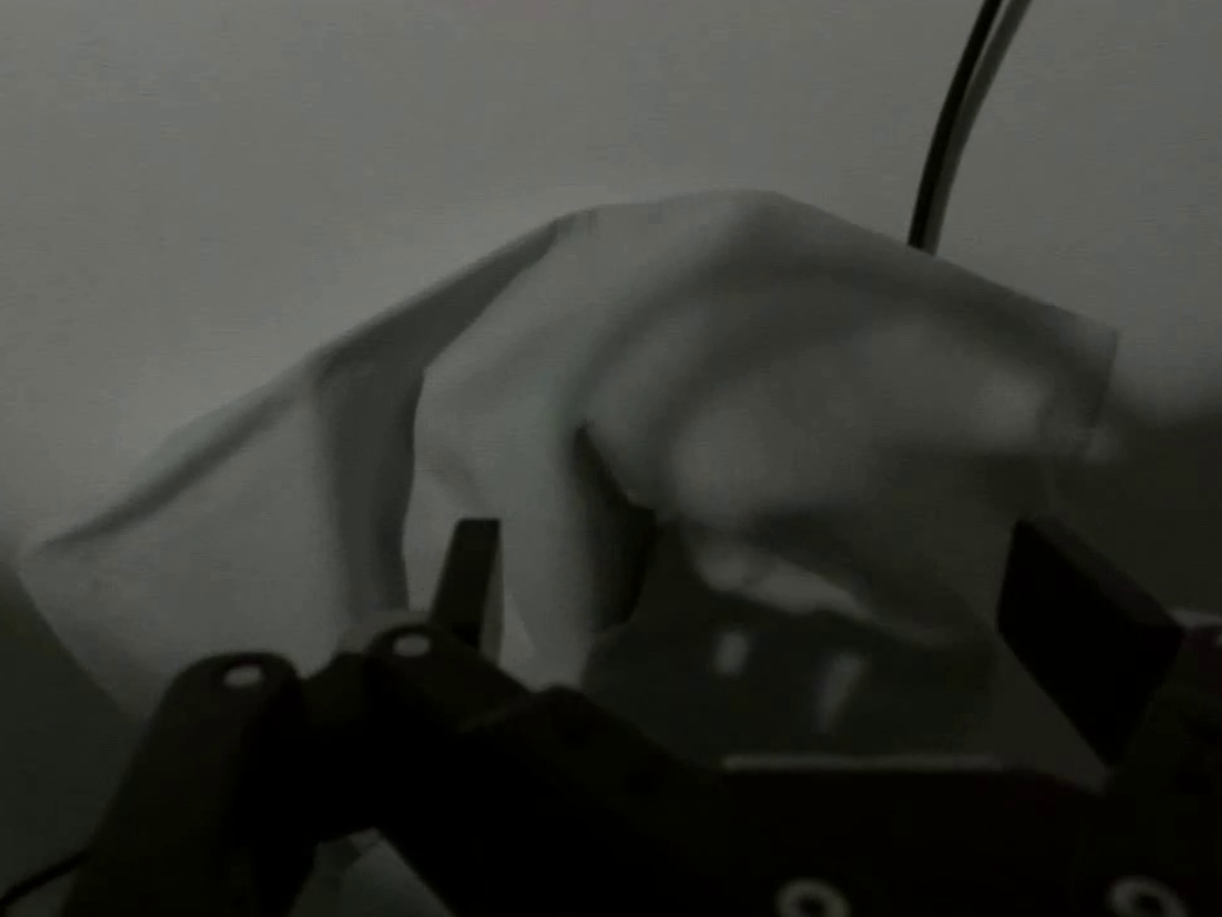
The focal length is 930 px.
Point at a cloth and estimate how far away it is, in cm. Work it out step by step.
Pixel: (710, 377)
Edges: (172, 441), (1047, 480)
Span in the image = sqrt((1047 - 172)^2 + (480 - 441)^2) = 876 px
Physical span ≈ 21.1 cm
Distance from the camera = focal length * physical span / span in the image = 930 * 21.1 / 876 = 22.4 cm
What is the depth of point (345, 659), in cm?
12.0
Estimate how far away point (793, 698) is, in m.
0.23
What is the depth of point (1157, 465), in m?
0.26
